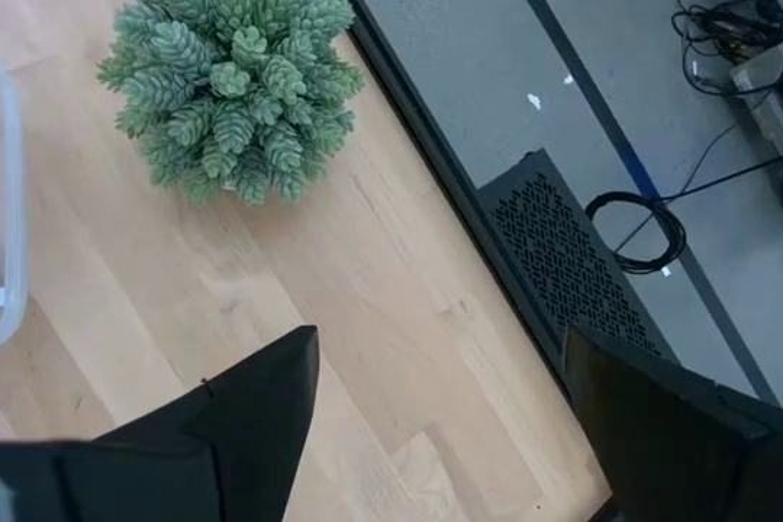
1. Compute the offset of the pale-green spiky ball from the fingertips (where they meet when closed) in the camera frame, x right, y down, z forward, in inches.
(-3.7, -4.5, 4.8)
